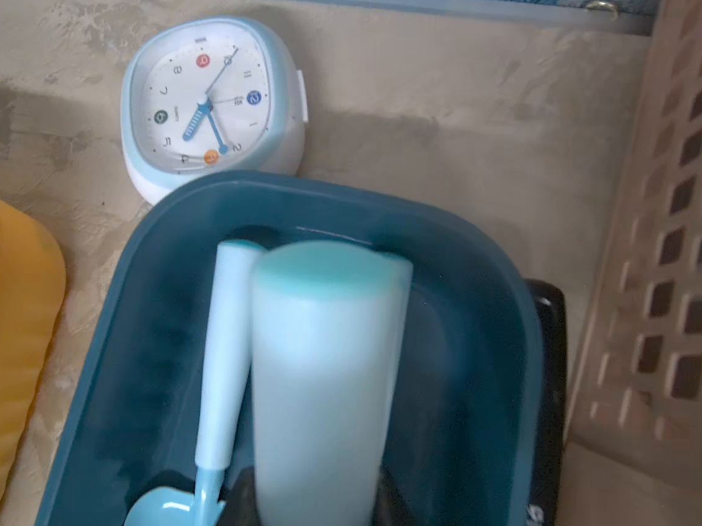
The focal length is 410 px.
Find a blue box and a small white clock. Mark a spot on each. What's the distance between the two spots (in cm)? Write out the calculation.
Blue box: pixel (459, 458), depth ~ 18.8 cm
Small white clock: pixel (213, 92), depth ~ 22.4 cm
Offset in the image plane ~ 20.7 cm
Depth offset = 22.4 - 18.8 = 3.6 cm
Straight-line distance = sqrt(offset in the image plane**2 + depth offset**2) = sqrt(20.7**2 + 3.6**2) = 21.0 cm
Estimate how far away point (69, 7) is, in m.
0.283
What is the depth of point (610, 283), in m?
0.197
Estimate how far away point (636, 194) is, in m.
0.198
